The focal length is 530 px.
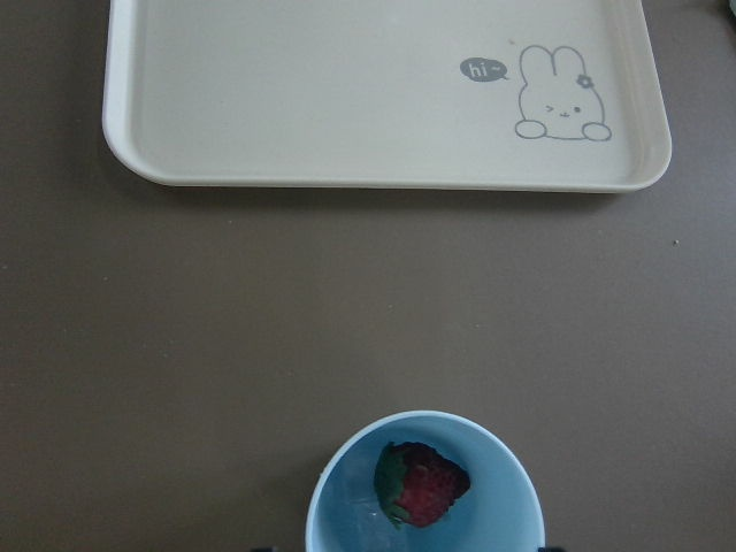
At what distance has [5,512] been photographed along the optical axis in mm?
225

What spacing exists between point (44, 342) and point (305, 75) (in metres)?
0.19

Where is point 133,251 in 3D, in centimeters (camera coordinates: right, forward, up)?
(-11.4, 25.9, 1.4)

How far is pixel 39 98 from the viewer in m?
0.27

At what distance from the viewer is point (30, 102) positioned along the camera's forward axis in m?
0.27

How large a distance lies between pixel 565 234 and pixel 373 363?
13.0cm

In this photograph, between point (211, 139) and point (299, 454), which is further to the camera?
point (211, 139)

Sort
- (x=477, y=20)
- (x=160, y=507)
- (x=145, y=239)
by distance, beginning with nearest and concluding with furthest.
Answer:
1. (x=160, y=507)
2. (x=145, y=239)
3. (x=477, y=20)

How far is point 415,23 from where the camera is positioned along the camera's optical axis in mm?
314

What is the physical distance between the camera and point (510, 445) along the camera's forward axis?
0.26 metres

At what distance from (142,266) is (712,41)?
376 millimetres

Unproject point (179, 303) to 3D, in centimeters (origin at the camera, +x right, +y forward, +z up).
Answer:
(-9.0, 25.6, -1.1)

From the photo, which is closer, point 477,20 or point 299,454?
point 299,454

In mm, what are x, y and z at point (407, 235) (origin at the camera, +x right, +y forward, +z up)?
(21, 282, 23)

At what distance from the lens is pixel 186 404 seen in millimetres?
246

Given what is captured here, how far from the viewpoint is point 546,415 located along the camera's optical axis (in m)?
0.27

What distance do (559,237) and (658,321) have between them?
70 millimetres

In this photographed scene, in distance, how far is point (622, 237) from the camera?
301mm

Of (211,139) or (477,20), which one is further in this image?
(477,20)

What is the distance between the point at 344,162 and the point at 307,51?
0.07 m

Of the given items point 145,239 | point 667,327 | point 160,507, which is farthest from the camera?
point 667,327

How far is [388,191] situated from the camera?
11.29 inches

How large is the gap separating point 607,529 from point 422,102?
241mm
